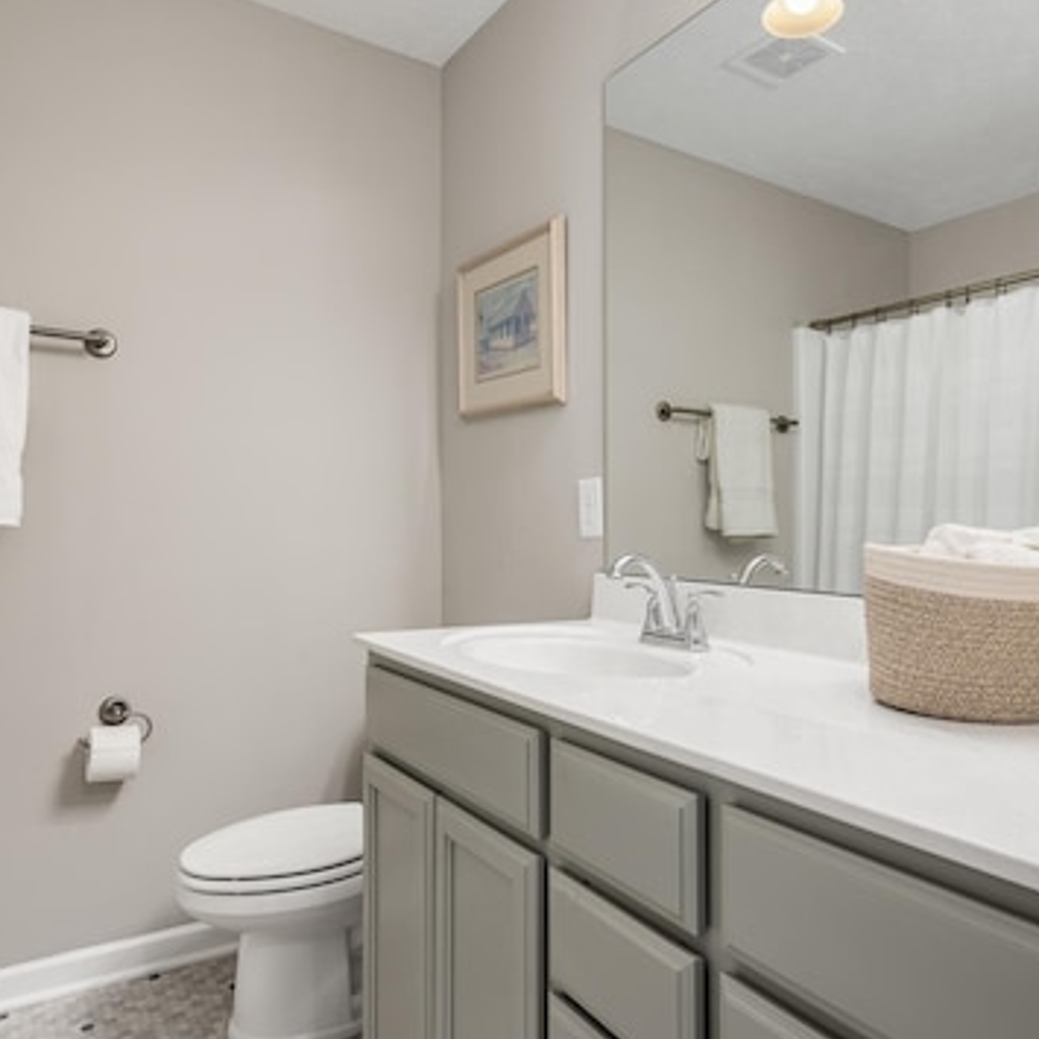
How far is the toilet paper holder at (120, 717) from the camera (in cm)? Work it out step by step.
Edges: (98, 707), (153, 727)
Actual span ≈ 14.2 cm
Span in the image = √((153 − 98)² + (727 − 707)²) = 59 px
Focal length ≈ 830 px
Depth = focal length × actual span / span in the image = 830 × 14.2 / 59 = 199.8 cm
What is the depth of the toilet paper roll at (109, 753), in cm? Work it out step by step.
Edges: (113, 725), (113, 783)
Actual span ≈ 13.1 cm
Span in the image = 783 − 725 = 58 px
Depth = focal length × actual span / span in the image = 830 × 13.1 / 58 = 187.5 cm
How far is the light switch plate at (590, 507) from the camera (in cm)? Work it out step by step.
Edges: (589, 476), (591, 539)
Actual span ≈ 14.2 cm
Span in the image = √((591 − 589)² + (539 − 476)²) = 63 px
Depth = focal length × actual span / span in the image = 830 × 14.2 / 63 = 187.1 cm
